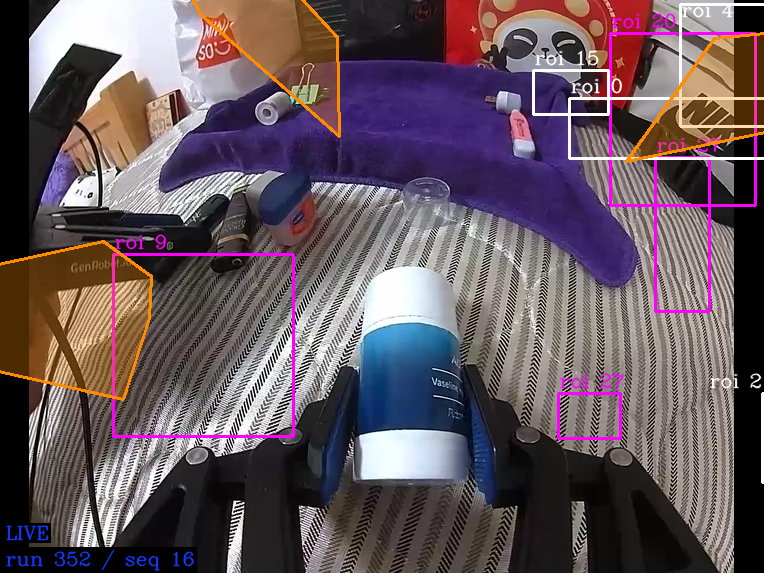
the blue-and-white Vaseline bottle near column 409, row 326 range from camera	0.10m
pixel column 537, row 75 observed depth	0.25m
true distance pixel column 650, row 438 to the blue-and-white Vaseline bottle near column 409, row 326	0.12m
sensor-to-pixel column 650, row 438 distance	0.09m
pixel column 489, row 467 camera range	0.06m
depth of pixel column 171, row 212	0.23m
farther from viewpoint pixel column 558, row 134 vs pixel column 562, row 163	Pixel column 558, row 134
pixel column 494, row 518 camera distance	0.09m
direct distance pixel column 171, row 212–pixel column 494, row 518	0.31m
